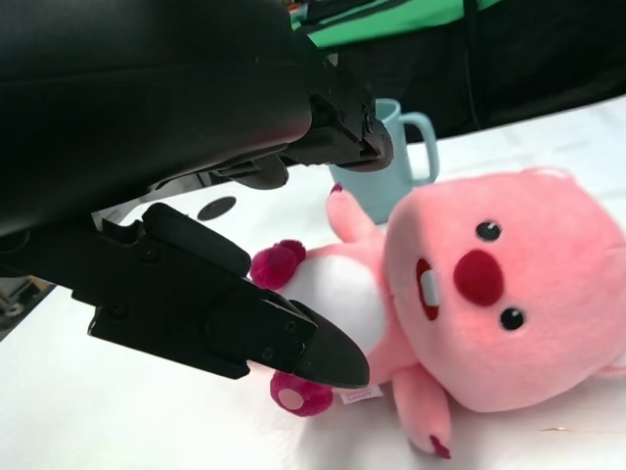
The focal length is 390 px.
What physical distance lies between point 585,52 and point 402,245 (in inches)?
27.93

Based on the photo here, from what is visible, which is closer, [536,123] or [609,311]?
[609,311]

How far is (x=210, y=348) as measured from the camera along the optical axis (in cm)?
9.8

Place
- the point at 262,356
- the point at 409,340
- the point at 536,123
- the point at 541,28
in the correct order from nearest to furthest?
the point at 262,356 < the point at 409,340 < the point at 536,123 < the point at 541,28

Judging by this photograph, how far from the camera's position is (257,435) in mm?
233

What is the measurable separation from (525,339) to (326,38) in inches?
31.99

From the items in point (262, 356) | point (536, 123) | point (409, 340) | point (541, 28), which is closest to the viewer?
point (262, 356)

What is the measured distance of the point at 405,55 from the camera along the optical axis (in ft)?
2.390

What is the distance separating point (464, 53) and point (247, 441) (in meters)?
0.733

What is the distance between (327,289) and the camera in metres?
0.191

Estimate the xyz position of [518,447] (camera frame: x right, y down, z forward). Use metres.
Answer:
(0.096, 0.102, 0.183)

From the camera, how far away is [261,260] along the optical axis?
0.664 ft

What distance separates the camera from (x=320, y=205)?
451mm

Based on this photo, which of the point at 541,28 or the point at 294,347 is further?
the point at 541,28

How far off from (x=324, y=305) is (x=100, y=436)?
0.208m

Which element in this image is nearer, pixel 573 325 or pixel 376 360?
pixel 573 325

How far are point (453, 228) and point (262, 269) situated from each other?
0.095m

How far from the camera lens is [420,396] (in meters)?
0.187

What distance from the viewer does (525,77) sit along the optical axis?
70.7 centimetres

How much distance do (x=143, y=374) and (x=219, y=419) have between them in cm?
9.7

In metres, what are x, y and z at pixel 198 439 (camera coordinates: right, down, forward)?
(-0.076, 0.129, 0.244)

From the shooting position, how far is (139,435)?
0.857 feet

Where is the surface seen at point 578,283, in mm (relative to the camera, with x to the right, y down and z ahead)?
(99, 18, 147)
